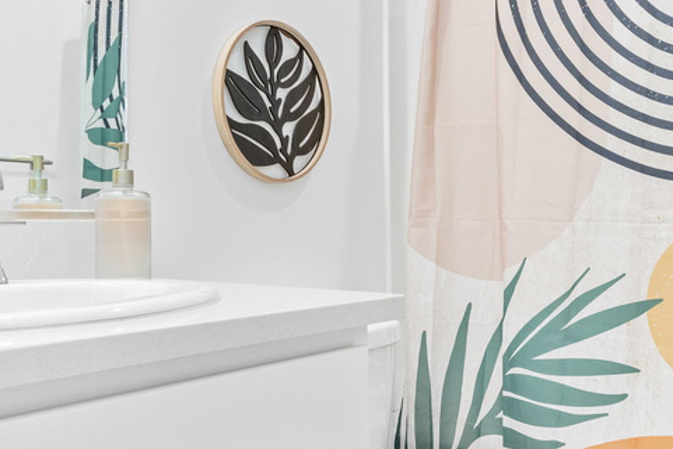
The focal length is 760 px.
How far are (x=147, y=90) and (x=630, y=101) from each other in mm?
876

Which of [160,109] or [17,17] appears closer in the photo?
[17,17]

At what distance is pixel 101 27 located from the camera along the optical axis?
3.76ft

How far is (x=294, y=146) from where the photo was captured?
150cm

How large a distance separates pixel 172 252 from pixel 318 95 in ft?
1.60

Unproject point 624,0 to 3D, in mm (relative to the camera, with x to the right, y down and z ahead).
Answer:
(531, -414, 1460)

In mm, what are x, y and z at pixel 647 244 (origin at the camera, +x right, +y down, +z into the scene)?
(566, 37, 1438)

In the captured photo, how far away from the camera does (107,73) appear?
1149 millimetres

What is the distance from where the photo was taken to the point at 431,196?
5.41ft

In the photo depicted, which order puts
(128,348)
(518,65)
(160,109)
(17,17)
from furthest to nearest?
(518,65)
(160,109)
(17,17)
(128,348)

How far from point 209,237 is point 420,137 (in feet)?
1.82

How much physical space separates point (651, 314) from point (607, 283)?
9 cm

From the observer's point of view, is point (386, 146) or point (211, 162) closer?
point (211, 162)

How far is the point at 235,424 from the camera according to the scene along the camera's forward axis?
729 mm

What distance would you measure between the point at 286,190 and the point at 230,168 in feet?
0.52

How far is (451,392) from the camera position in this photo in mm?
1634

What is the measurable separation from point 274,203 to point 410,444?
633 millimetres

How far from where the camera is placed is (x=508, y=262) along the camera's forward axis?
5.14 feet

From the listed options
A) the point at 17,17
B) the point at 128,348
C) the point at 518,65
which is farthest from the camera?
the point at 518,65

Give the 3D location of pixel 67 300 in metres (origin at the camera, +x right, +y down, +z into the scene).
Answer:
(-0.33, 0.09, 0.92)

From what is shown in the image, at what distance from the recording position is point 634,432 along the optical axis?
144 centimetres

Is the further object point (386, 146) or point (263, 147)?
point (386, 146)

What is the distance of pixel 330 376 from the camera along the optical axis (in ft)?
2.81
